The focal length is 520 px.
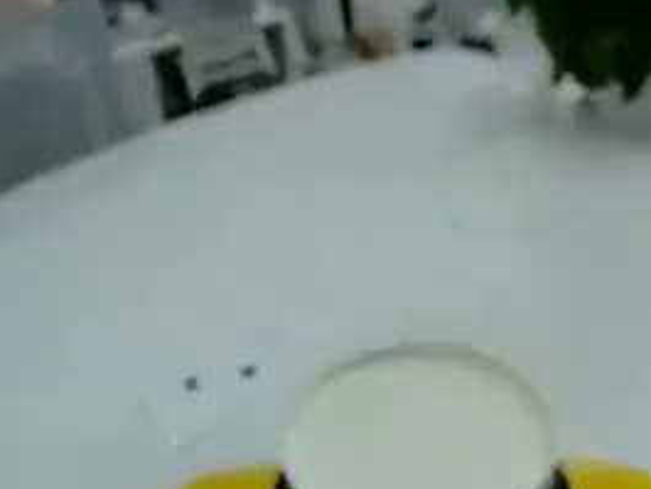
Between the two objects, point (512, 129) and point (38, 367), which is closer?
point (38, 367)

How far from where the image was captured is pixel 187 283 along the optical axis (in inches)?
15.17

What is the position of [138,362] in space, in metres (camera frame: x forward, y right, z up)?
(0.313, -0.120, -0.074)

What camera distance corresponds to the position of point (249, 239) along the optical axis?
43.5cm

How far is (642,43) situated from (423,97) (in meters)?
0.362

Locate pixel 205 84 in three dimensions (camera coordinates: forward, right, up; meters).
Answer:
(2.479, -0.615, 0.783)

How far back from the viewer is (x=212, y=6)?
2515 millimetres

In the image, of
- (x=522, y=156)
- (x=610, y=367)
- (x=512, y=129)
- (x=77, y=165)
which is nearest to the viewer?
(x=610, y=367)

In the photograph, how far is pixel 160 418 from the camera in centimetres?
26.8

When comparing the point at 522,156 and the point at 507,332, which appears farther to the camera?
the point at 522,156

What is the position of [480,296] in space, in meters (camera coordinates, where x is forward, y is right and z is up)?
(0.321, 0.098, -0.033)

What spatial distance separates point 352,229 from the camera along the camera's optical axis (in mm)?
423

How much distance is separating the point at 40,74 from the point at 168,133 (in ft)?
0.778

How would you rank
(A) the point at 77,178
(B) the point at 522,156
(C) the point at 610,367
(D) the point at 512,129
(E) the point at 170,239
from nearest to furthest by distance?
(C) the point at 610,367, (E) the point at 170,239, (B) the point at 522,156, (D) the point at 512,129, (A) the point at 77,178

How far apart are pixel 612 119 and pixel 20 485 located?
27.25 inches

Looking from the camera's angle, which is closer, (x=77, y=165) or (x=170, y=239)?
(x=170, y=239)

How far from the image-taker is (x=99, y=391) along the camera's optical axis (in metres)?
0.292

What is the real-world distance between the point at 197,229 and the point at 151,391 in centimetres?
20.2

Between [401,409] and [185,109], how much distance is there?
271.0cm

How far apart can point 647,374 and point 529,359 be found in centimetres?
6.7

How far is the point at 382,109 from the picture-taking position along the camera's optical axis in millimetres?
725

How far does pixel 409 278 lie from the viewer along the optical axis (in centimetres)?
35.0

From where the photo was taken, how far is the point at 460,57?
103.3cm
